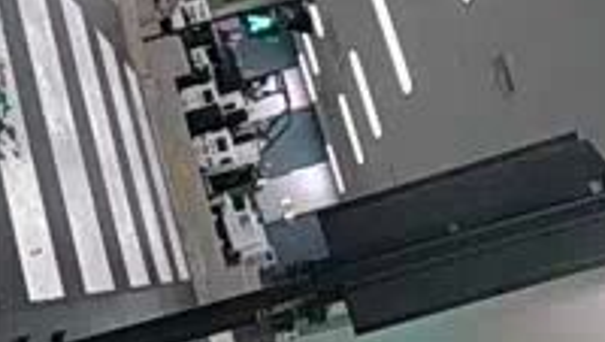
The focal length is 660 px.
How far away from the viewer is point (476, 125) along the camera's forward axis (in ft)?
17.580

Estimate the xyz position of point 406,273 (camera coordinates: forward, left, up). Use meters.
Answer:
(1.716, -0.252, -0.260)

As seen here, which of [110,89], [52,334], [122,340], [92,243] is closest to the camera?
[122,340]

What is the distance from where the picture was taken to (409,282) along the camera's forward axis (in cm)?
173.5

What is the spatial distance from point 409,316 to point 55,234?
193.7 cm

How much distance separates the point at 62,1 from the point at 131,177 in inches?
57.07

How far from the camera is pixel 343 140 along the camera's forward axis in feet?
23.558

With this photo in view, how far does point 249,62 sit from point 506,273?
562.3cm

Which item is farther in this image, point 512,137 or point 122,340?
point 512,137

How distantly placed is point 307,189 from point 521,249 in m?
5.516

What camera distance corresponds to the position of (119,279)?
3.946 m

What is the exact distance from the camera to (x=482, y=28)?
184.72 inches

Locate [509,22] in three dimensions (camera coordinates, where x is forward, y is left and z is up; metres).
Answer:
(4.264, -1.220, 0.895)

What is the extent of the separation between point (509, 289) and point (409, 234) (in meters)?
0.306

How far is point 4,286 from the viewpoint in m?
2.334

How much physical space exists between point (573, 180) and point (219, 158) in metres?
5.604

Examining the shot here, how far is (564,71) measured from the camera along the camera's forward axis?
3.766m

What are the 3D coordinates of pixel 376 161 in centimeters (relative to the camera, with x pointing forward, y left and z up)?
(709.8, -73.1, 9.1)

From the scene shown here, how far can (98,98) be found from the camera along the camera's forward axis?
15.419 ft

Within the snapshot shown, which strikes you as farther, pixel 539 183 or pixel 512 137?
pixel 512 137

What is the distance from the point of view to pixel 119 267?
13.171 feet

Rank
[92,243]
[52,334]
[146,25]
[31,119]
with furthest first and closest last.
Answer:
[146,25] → [92,243] → [31,119] → [52,334]

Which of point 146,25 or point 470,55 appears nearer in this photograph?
point 470,55
